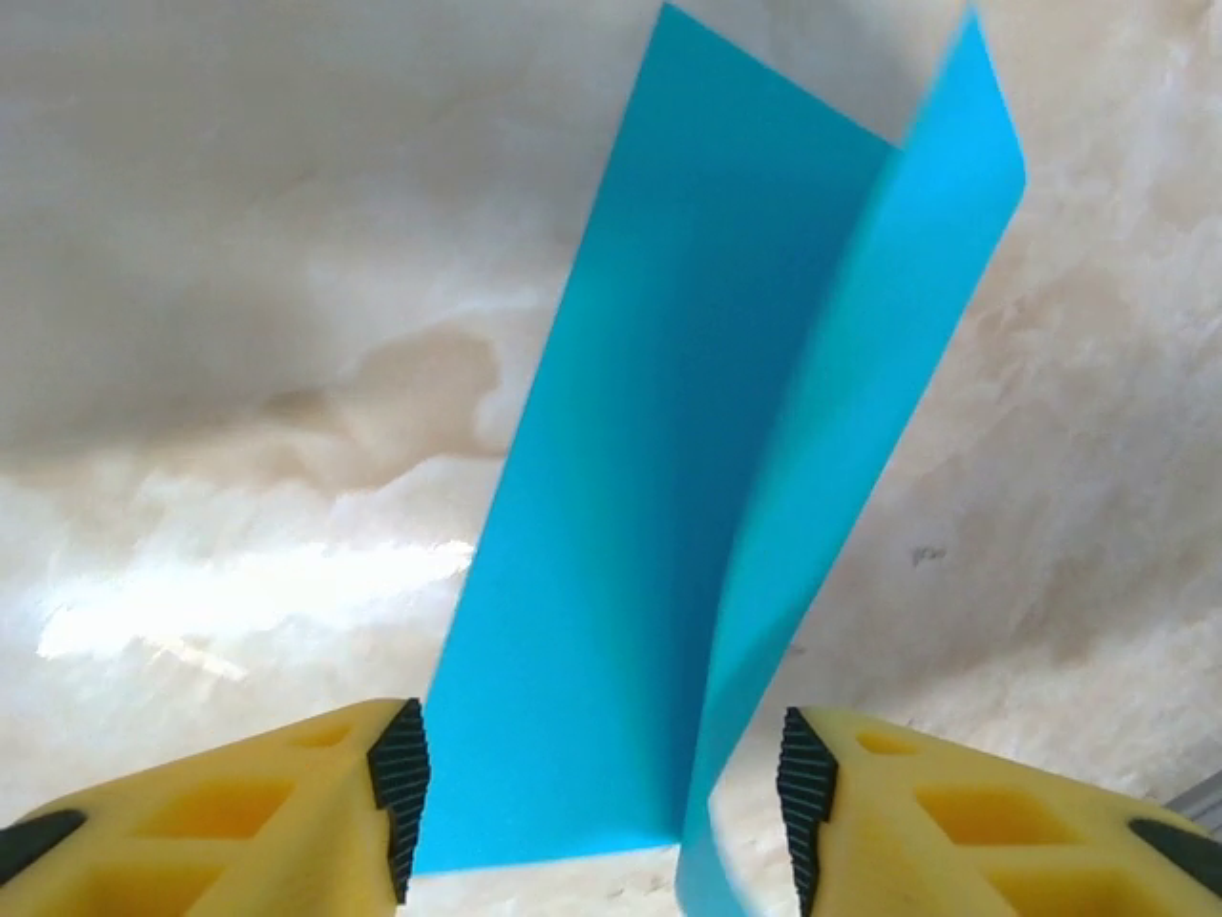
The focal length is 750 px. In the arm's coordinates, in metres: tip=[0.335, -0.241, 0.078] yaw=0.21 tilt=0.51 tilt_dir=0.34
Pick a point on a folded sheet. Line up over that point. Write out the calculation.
Folded sheet: at (707, 440)
Where the gripper would land: (445, 530)
Gap right in the image ~ 0.060 m
Gap up in the image ~ 0.010 m
Image right, in the arm's axes = (cos(yaw), sin(yaw)) = (cos(0.21), sin(0.21)) = (0.978, 0.208)
Image up, in the arm's axes = (-sin(yaw), cos(yaw)) = (-0.208, 0.978)
Move = gap right * image right + gap up * image up = 0.060 * (0.978, 0.208) + 0.010 * (-0.208, 0.978) = (0.057, 0.022) m
Goal = tip + move = (0.335, -0.241) + (0.057, 0.022) = (0.392, -0.219) m
Length of the move = sqrt(0.057**2 + 0.022**2) = 0.061 m
Lined up before moving (within 0.02 m)? 0.061 >= 0.02, so no
